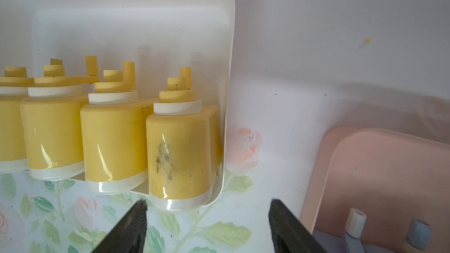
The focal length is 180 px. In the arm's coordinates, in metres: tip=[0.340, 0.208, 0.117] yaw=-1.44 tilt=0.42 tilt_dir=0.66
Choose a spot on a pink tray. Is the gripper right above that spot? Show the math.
Pink tray: at (402, 176)
Going straight down, the gripper lands at: (231, 141)
Gap right in the image ≈ 0.154 m
Gap up in the image ≈ -0.019 m
Image right, in the arm's axes = (cos(yaw), sin(yaw)) = (cos(-1.44), sin(-1.44)) = (0.130, -0.991)
Image up, in the arm's axes = (-sin(yaw), cos(yaw)) = (0.991, 0.130)
Move = gap right * image right + gap up * image up = 0.154 * (0.130, -0.991) + (-0.019) * (0.991, 0.130) = (0.001, -0.155) m
Goal = tip + move = (0.340, 0.208) + (0.001, -0.155) = (0.341, 0.053) m
Distance to move = sqrt(0.001^2 + (-0.155)^2) = 0.155 m
Lined up (within 0.02 m)? 0.155 >= 0.02, so no
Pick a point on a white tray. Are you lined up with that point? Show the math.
White tray: at (158, 22)
Going straight down, the gripper lands at: (231, 141)
Gap right in the image ≈ -0.080 m
Gap up in the image ≈ 0.118 m
Image right, in the arm's axes = (cos(yaw), sin(yaw)) = (cos(-1.44), sin(-1.44)) = (0.130, -0.991)
Image up, in the arm's axes = (-sin(yaw), cos(yaw)) = (0.991, 0.130)
Move = gap right * image right + gap up * image up = -0.080 * (0.130, -0.991) + 0.118 * (0.991, 0.130) = (0.107, 0.095) m
Goal = tip + move = (0.340, 0.208) + (0.107, 0.095) = (0.447, 0.303) m
Distance to move = sqrt(0.107^2 + 0.095^2) = 0.143 m
Lined up (within 0.02 m)? 0.143 >= 0.02, so no
